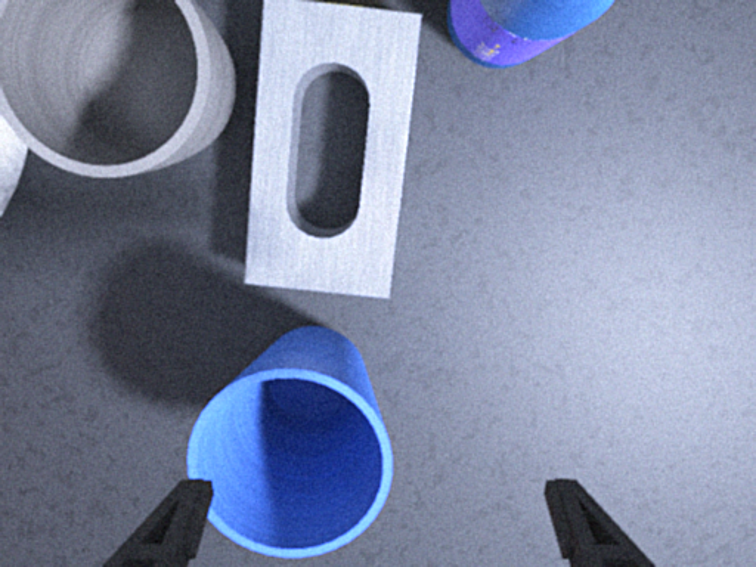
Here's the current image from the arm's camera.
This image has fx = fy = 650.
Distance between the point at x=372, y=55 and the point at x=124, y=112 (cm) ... 11.3
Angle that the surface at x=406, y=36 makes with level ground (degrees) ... 0
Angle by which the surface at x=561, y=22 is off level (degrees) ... 69
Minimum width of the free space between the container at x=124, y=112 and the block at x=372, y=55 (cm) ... 1.1
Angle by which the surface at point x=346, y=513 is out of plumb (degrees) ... 7
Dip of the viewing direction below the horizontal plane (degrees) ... 78
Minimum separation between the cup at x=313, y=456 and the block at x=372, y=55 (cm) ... 2.0
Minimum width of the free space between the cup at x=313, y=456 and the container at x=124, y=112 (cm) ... 7.9
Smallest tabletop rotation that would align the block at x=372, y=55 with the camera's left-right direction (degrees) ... 84
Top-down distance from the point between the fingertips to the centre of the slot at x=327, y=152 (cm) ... 7.8
